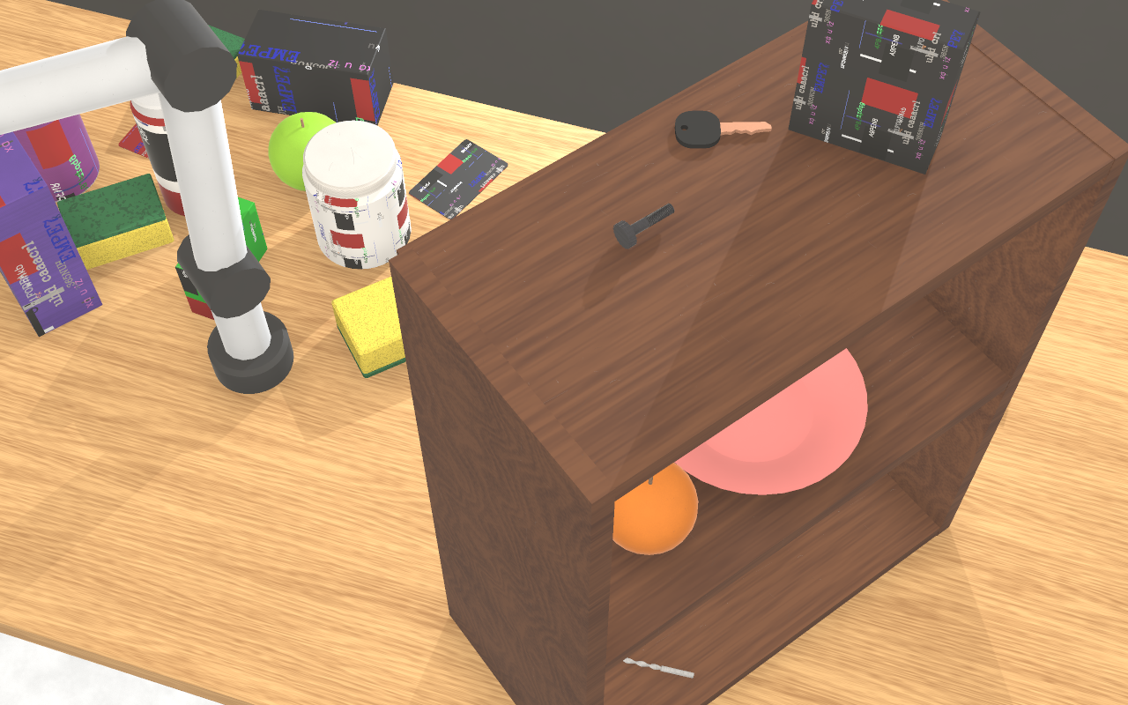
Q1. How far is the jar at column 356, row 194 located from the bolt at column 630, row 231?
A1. about 1.7ft

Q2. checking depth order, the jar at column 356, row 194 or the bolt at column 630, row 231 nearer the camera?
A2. the bolt

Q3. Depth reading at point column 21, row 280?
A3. about 4.0ft

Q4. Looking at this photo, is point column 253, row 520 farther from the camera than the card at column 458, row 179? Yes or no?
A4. no

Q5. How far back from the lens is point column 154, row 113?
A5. about 4.0ft

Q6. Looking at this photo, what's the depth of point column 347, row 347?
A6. about 4.1ft

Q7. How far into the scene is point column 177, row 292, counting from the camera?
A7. about 4.3ft

